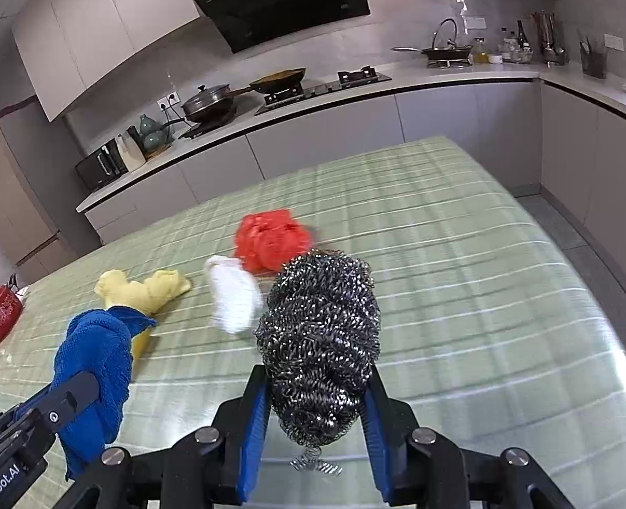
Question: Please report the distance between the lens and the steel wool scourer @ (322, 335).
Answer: 10.0 cm

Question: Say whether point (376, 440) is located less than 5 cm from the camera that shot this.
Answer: no

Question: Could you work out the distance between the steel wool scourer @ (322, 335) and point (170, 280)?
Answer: 30.9 cm

